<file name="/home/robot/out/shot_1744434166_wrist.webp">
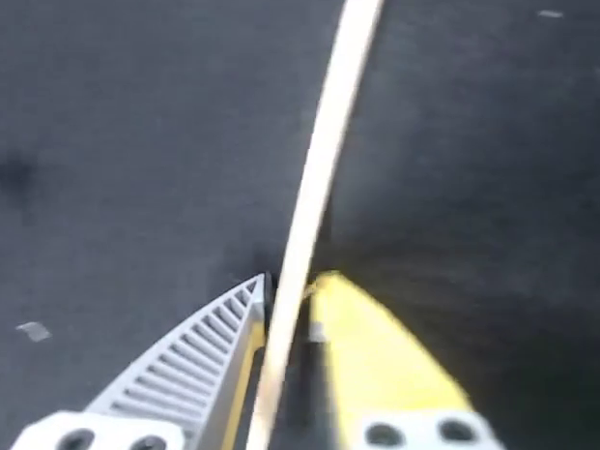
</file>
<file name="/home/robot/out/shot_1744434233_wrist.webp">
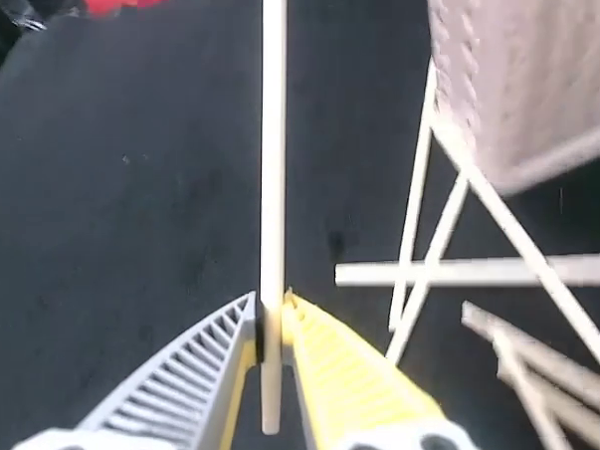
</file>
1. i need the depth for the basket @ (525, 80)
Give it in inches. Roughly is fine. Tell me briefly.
Estimated at 7in.
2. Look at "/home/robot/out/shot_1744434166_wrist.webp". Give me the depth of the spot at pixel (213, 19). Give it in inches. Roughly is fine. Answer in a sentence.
Its depth is about 4in.
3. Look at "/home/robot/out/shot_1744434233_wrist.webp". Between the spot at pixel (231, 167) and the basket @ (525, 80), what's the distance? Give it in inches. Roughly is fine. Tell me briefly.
Around 8in.
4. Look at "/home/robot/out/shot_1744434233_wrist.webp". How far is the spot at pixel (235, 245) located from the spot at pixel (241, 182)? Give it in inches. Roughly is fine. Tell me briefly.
Roughly 2in in a straight line.
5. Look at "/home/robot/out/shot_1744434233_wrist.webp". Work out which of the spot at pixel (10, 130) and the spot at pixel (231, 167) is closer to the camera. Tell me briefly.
Going with the spot at pixel (231, 167).
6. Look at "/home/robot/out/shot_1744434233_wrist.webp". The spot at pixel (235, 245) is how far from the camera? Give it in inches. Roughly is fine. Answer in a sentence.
The spot at pixel (235, 245) sits about 11in away.
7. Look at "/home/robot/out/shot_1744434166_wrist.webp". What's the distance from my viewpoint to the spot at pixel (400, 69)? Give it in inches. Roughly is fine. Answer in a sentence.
It's roughly 4in from the lens.
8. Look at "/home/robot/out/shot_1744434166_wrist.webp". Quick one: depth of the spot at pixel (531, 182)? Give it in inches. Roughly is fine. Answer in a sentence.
The camera is 4in from the spot at pixel (531, 182).
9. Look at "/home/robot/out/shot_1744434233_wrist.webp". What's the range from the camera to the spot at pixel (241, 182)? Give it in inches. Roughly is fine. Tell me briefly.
Estimated at 12in.
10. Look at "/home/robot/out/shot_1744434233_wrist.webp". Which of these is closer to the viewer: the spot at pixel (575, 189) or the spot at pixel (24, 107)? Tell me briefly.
Looks like the spot at pixel (575, 189).
